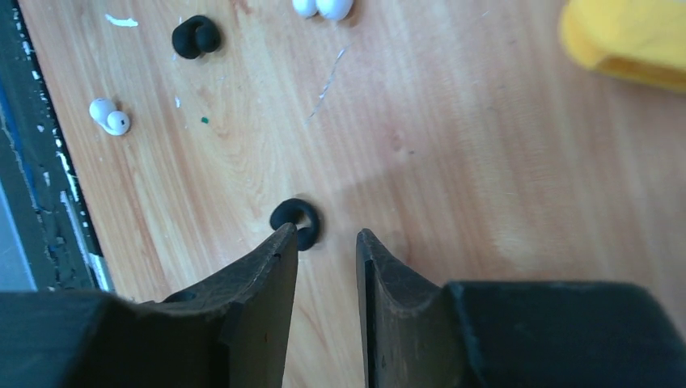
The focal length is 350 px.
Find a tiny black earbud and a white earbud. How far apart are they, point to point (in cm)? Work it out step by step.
Tiny black earbud: pixel (196, 36), depth ≈ 18.3 cm
White earbud: pixel (110, 117), depth ≈ 22.7 cm
Gap across the image ≈ 8.2 cm
Depth gap = 22.7 - 18.3 = 4.4 cm
Straight-line distance = √(gap across the image² + depth gap²) = √(8.2² + 4.4²) = 9.3 cm
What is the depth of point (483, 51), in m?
0.131
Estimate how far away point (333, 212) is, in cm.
17.3
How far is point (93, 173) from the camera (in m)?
0.266
